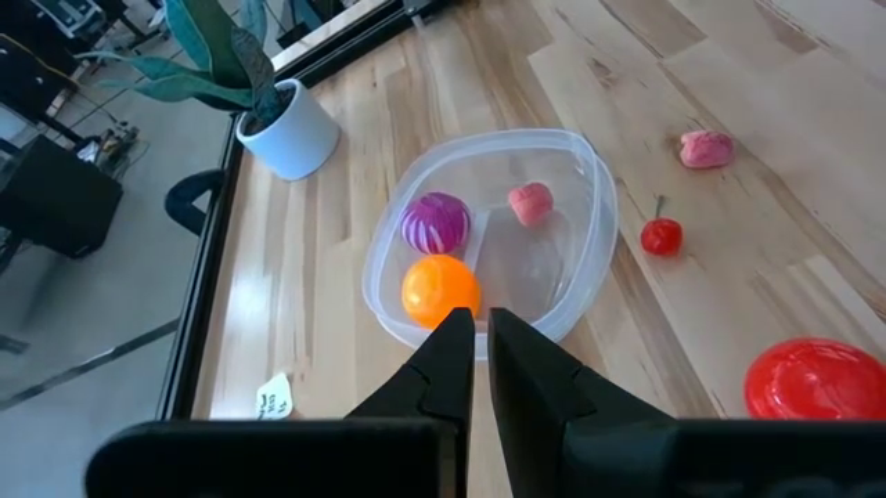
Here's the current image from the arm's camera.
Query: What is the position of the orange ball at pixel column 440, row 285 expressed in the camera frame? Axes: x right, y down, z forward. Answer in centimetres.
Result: [-0.4, 2.1, 29.5]
